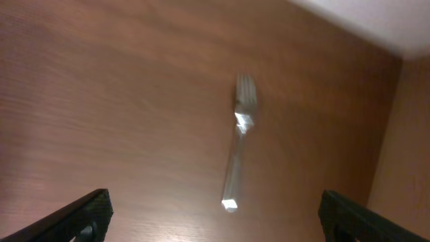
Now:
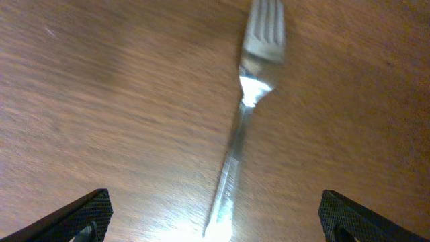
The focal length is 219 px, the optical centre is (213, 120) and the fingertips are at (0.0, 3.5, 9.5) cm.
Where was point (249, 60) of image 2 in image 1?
[239, 105]
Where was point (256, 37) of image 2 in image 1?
[242, 94]
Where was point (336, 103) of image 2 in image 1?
[287, 126]
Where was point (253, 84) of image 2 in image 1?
[242, 116]
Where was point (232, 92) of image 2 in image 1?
[231, 121]
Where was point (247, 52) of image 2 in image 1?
[239, 101]
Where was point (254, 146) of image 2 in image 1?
[248, 155]
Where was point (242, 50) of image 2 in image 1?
[236, 100]
